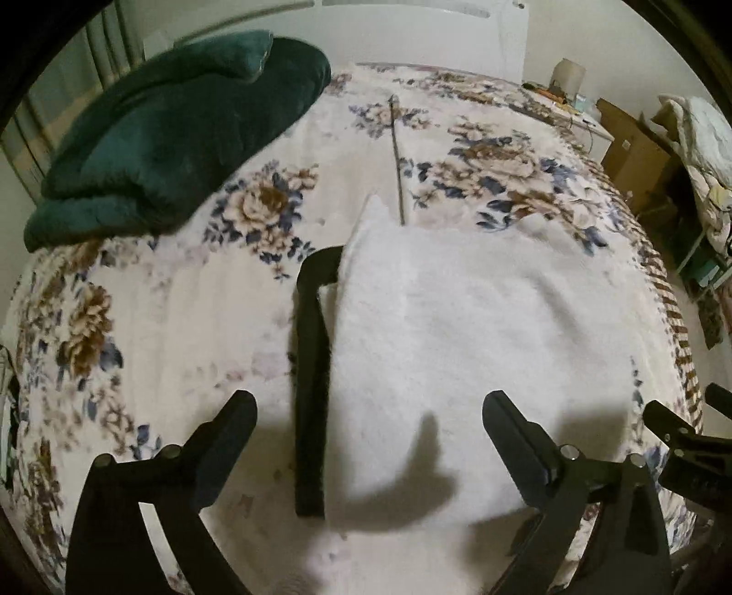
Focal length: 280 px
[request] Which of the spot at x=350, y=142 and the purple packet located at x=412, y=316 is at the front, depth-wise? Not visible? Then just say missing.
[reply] missing
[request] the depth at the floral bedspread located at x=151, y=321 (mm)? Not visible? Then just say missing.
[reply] 271
